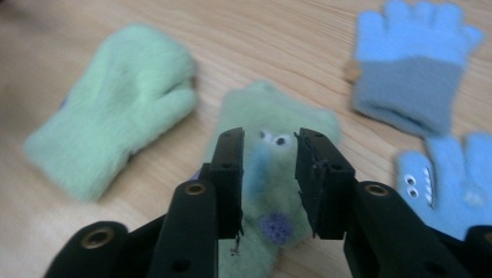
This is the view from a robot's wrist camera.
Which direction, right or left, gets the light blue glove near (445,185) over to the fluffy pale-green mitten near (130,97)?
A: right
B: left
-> B
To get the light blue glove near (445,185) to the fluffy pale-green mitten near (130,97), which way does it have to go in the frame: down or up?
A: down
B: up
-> B
